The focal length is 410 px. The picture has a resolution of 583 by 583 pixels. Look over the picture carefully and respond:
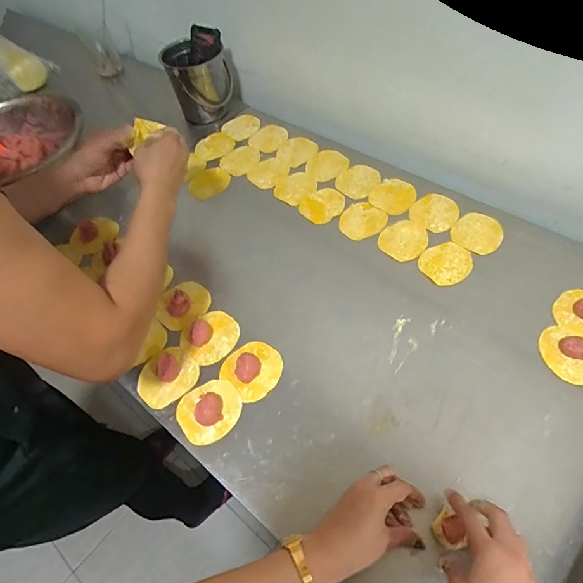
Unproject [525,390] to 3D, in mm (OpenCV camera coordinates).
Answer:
(296, 125, 519)

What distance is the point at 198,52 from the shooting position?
2.747ft

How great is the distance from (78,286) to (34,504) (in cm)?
37.2

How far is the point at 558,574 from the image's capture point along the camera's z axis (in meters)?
0.415

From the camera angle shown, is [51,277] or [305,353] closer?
[51,277]

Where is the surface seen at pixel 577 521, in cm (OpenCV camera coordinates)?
(30.9, 24.8, 44.2)

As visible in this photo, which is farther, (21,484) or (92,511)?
(92,511)

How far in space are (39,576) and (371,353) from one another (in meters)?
1.179

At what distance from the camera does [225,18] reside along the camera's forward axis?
836mm

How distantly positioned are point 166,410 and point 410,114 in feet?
2.190

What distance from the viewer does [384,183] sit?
75.0 centimetres

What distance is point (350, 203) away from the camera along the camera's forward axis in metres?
0.728

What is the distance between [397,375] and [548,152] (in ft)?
1.397

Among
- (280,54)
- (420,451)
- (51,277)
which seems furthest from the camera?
(280,54)

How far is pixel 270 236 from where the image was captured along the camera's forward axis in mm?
702

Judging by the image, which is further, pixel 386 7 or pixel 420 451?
pixel 386 7

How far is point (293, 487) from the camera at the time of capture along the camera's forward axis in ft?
1.586

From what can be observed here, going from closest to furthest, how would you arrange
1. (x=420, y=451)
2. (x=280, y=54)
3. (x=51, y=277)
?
(x=51, y=277) < (x=420, y=451) < (x=280, y=54)

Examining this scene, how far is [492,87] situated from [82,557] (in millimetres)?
1455

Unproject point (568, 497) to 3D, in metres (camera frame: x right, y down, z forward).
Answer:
(0.306, 0.227, 0.453)

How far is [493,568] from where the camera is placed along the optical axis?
0.350m

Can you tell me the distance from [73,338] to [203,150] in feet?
1.843

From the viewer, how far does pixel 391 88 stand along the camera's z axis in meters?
0.772
